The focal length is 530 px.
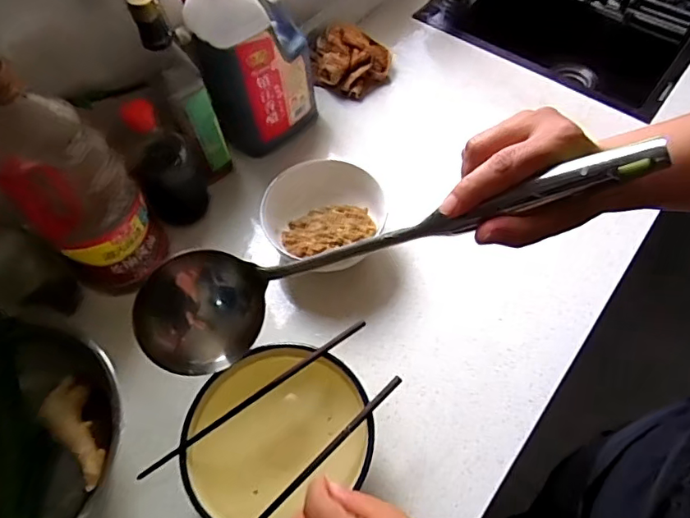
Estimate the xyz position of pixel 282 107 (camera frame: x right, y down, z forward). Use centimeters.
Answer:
(-8.9, -21.6, 75.3)

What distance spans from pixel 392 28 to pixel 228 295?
32.32 inches

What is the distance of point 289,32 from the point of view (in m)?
0.72

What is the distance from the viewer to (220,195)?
767 mm

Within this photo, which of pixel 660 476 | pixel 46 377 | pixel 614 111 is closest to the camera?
pixel 660 476

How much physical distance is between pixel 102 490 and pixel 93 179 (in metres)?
0.31

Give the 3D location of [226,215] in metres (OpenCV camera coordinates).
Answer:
(-0.168, -0.062, 0.766)

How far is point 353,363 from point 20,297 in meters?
0.37

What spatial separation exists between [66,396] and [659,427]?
582mm

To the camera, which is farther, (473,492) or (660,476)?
(473,492)

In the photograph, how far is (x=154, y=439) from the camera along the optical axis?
59.1 cm

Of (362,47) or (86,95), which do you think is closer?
(86,95)

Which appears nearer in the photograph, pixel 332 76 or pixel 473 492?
pixel 473 492

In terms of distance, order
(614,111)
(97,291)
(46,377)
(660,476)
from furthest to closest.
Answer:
(614,111) > (97,291) > (46,377) > (660,476)

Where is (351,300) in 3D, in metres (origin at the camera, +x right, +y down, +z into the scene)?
(0.009, 0.051, 0.653)

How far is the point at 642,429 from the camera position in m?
0.47

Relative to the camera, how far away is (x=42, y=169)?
510mm

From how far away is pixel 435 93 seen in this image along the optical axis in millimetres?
850

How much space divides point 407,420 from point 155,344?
0.30m

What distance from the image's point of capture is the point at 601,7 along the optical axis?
1.07m

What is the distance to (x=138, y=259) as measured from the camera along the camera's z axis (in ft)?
2.11

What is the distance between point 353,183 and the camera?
692 mm

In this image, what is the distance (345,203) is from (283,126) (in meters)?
0.17
